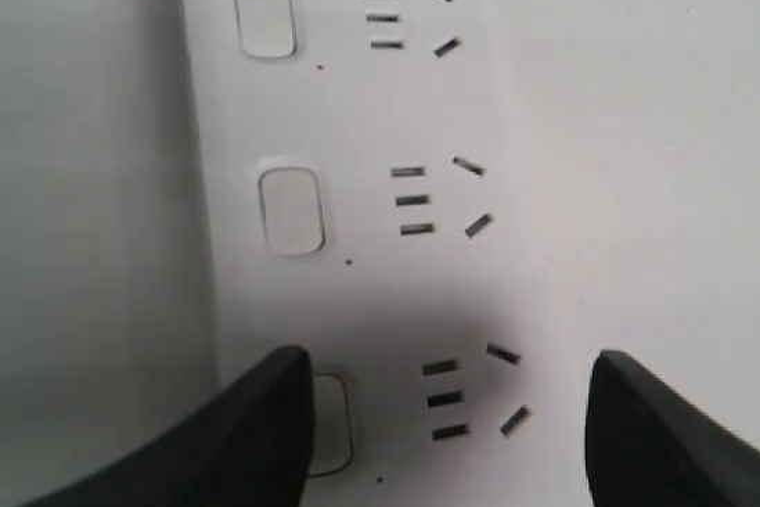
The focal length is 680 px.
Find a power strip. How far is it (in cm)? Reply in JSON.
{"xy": [342, 56], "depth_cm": 15.2}
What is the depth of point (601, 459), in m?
0.111
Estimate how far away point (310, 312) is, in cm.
13.7
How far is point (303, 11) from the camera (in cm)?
15.2
